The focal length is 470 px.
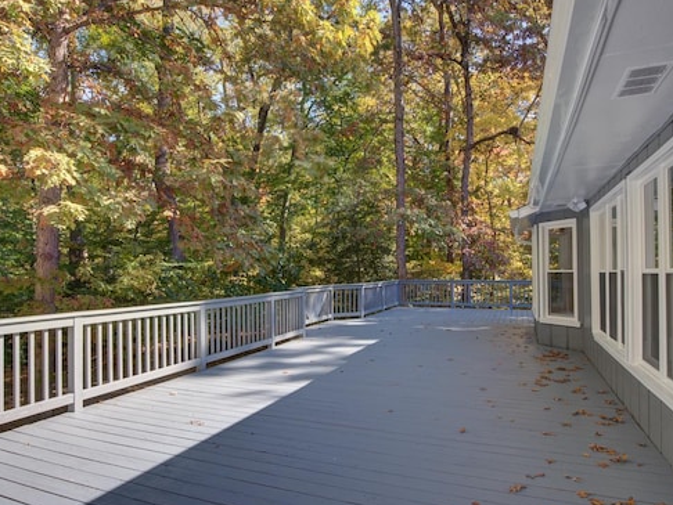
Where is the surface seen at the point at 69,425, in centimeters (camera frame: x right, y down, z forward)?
(-214, 139, 370)

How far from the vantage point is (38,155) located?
4.76m

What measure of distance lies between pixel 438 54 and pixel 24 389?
1477 cm

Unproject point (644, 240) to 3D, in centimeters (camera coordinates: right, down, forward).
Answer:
(244, -9, 376)

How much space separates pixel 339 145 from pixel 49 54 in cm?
1133

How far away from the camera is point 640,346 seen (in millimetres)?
3798

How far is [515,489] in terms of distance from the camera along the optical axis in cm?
259

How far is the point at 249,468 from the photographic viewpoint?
9.43 ft

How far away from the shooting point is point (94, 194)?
18.0ft

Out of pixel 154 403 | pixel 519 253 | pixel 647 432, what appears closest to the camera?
pixel 647 432

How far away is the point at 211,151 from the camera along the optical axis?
7257 millimetres

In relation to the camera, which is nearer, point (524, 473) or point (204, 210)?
point (524, 473)

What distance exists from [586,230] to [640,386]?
335cm

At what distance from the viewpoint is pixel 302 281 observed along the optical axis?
53.6ft

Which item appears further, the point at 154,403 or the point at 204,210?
the point at 204,210

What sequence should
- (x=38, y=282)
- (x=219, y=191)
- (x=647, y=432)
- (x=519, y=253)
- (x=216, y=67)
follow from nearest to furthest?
(x=647, y=432) → (x=38, y=282) → (x=219, y=191) → (x=216, y=67) → (x=519, y=253)

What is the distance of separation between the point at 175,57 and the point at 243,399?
5.61 meters

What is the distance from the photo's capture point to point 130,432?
353 cm

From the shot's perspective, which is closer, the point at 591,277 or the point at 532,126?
the point at 591,277

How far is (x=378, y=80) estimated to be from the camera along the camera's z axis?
42.4 feet

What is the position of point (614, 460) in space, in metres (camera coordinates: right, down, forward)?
(1.80, 1.35, 3.00)

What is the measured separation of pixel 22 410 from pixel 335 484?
261cm

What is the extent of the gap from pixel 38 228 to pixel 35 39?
2.62m
